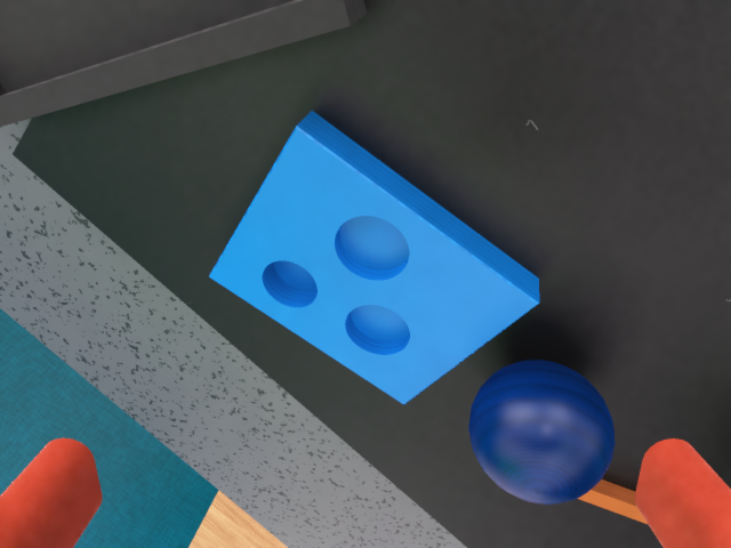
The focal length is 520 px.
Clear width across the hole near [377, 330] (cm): 2.2
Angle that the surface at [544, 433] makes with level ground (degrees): 50
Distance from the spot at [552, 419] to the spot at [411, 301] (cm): 5.1
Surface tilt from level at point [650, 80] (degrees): 0
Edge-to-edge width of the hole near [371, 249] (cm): 2.2
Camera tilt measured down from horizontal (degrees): 50
